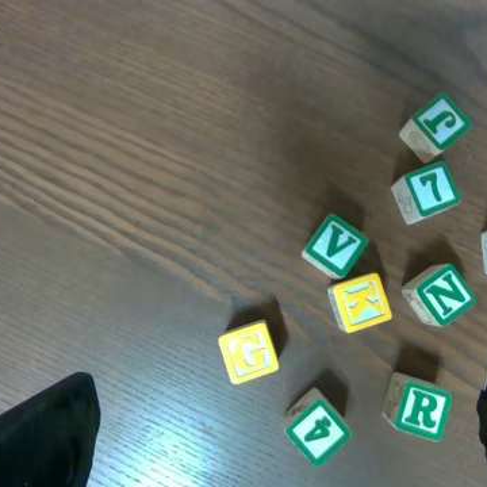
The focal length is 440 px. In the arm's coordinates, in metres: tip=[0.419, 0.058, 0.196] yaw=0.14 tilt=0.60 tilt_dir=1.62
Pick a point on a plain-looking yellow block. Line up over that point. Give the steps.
Plain-looking yellow block: at (248, 351)
Spot straight below the gripper: (265, 339)
Gap right in the picture ≈ -0.010 m
Gap up in the picture ≈ -0.008 m
Picture right, in the arm's axes = (cos(yaw), sin(yaw)) = (cos(0.14), sin(0.14)) = (0.990, 0.140)
Picture up, in the arm's axes = (-sin(yaw), cos(yaw)) = (-0.140, 0.990)
Move = gap right · picture right + gap up · picture up = -0.010 · (0.990, 0.140) + (-0.008) · (-0.140, 0.990) = (-0.009, -0.009) m
Target = tip + move = (0.419, 0.058) + (-0.009, -0.009) = (0.410, 0.049) m
Distance to move = √((-0.009)² + (-0.009)²) = 0.013 m
Lined up before the move (within 0.02 m)? 0.013 < 0.02, so yes
